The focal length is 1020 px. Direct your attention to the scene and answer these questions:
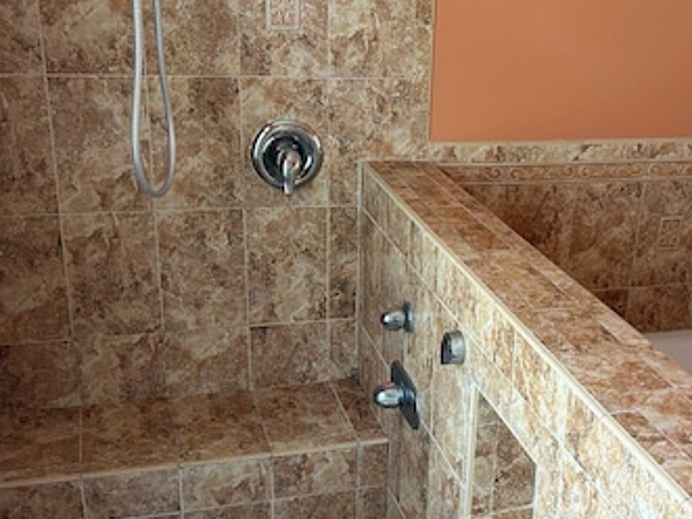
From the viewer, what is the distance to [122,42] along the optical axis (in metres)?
2.14

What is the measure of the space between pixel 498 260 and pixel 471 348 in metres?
0.16

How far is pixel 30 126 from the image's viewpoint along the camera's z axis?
7.08 ft

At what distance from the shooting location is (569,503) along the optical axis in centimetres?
132

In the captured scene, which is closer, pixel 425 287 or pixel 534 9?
pixel 425 287

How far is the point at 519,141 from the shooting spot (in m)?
2.34

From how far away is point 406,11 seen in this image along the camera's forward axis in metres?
2.22

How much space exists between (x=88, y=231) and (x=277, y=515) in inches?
28.7

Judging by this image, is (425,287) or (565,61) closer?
(425,287)

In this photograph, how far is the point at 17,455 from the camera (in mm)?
2167

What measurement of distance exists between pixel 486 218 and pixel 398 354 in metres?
0.36

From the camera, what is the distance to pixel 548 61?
2310 mm

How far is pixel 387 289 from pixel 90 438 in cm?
71

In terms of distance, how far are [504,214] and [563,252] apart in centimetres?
19

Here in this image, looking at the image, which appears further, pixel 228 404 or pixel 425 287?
pixel 228 404

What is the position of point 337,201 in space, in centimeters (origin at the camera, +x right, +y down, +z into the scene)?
(-2, -13, 232)

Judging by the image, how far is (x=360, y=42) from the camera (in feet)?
7.31

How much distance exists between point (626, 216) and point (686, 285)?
28 cm

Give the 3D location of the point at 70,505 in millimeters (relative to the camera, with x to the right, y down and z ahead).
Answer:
(-556, 499, 2098)

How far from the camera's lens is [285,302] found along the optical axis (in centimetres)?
238

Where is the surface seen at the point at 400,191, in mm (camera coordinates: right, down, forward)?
(113, -138, 2110)
